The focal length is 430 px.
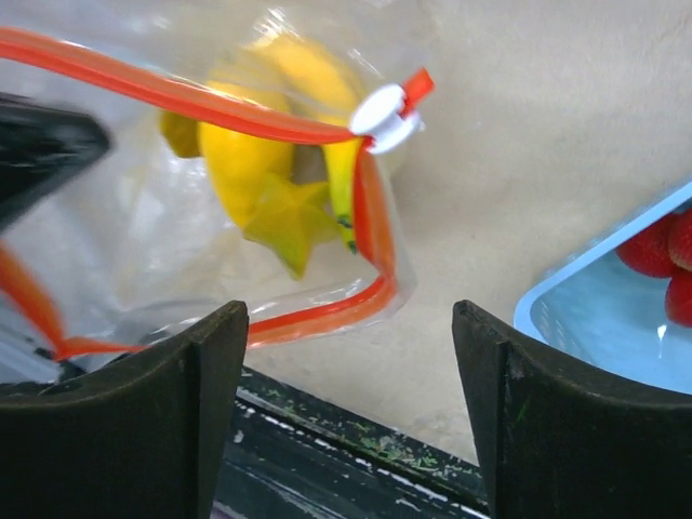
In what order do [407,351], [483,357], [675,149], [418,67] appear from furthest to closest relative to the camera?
1. [407,351]
2. [418,67]
3. [675,149]
4. [483,357]

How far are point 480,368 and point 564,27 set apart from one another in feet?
0.79

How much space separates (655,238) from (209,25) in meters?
0.36

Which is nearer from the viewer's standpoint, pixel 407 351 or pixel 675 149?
pixel 675 149

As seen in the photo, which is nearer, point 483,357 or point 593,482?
point 593,482

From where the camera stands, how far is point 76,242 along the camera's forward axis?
433 millimetres

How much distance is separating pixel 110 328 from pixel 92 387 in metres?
0.41

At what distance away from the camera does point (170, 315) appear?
0.41 meters

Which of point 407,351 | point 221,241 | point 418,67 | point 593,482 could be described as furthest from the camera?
point 221,241

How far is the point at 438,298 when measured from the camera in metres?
0.31

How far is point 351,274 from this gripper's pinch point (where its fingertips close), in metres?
0.18

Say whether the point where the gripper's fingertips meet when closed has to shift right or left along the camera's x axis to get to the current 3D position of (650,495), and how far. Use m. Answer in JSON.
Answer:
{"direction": "right", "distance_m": 0.041}

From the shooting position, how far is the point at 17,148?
12.5 centimetres

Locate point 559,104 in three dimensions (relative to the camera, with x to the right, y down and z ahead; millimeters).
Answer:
(129, -101, 263)

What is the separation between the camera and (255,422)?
0.39m

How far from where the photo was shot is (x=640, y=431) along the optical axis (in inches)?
2.08

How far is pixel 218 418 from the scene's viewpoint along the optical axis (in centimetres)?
11.8

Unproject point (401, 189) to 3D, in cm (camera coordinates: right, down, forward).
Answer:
(3.5, -5.5, 30.8)

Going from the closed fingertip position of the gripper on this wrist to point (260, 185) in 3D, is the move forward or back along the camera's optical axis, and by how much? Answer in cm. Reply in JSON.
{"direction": "forward", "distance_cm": 10.4}

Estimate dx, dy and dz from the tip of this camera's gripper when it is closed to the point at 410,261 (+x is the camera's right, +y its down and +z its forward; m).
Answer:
(0.043, -0.019, 0.163)

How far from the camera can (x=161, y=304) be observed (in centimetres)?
40.7

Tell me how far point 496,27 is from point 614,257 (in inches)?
6.46

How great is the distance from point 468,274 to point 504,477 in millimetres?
208

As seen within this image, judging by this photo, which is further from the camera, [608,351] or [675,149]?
[608,351]

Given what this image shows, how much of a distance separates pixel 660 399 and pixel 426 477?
1.009 ft

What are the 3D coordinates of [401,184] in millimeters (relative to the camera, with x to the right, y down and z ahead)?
(35, -58, 307)

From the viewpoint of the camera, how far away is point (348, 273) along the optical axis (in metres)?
0.33
